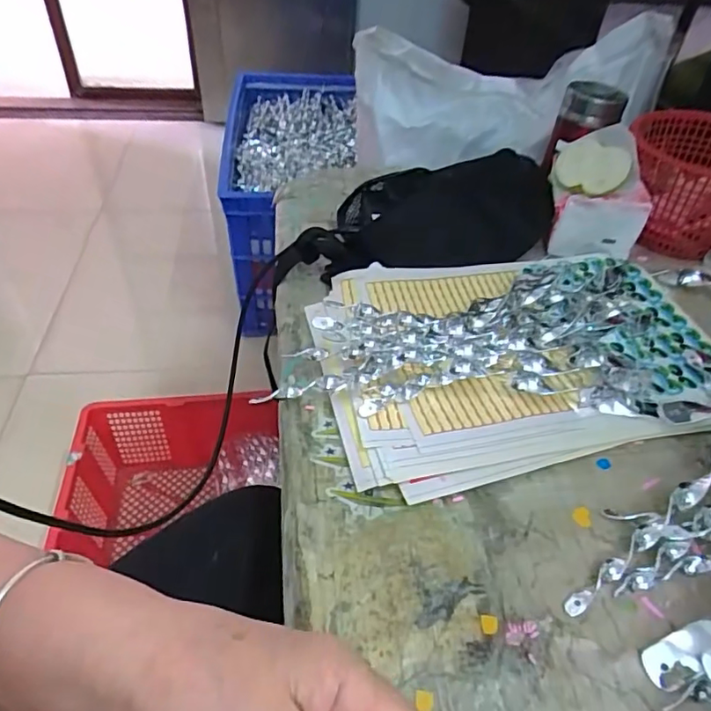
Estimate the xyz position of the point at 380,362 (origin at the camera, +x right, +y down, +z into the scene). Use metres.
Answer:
(0.021, 0.005, 0.453)

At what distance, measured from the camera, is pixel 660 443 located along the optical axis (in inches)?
17.85

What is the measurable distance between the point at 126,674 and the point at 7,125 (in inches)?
108.27

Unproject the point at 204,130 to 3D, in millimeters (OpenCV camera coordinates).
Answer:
(-667, -994, 2408)

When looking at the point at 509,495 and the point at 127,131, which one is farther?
the point at 127,131

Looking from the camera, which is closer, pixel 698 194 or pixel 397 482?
pixel 397 482

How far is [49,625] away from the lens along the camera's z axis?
8.02 inches

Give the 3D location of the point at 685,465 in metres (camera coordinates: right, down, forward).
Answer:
(0.266, 0.089, 0.439)

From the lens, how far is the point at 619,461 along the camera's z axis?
1.446ft

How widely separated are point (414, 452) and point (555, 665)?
162 millimetres

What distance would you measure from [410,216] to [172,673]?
504 millimetres

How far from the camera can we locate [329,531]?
383 millimetres

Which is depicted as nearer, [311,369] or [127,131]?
[311,369]

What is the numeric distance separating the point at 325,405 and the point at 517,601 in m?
0.20

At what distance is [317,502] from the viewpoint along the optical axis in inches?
15.68

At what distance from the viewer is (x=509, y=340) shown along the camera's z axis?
46.7cm

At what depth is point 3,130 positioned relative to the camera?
2.29 metres

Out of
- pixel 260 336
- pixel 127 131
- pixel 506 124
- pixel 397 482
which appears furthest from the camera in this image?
pixel 127 131

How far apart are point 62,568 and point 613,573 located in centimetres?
33.2

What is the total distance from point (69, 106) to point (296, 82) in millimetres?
1236

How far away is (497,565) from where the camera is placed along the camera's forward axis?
0.37m

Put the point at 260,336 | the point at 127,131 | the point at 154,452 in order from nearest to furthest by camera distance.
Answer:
the point at 154,452 → the point at 260,336 → the point at 127,131

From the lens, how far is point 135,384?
139.0 centimetres
